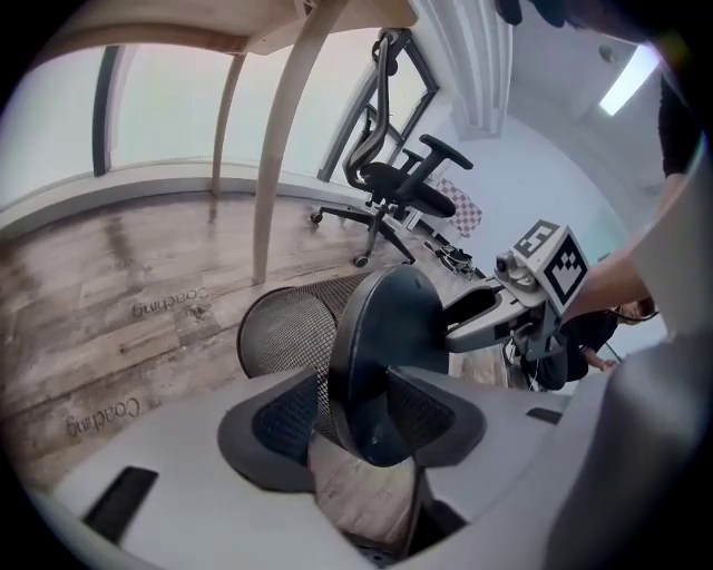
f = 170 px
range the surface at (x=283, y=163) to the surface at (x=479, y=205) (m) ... 2.7
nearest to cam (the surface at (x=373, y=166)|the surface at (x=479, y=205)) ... surface at (x=373, y=166)
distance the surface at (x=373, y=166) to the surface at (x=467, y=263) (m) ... 1.7
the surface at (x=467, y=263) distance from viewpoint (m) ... 1.8
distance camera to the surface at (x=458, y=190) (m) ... 1.6
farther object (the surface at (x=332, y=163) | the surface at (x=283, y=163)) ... surface at (x=332, y=163)
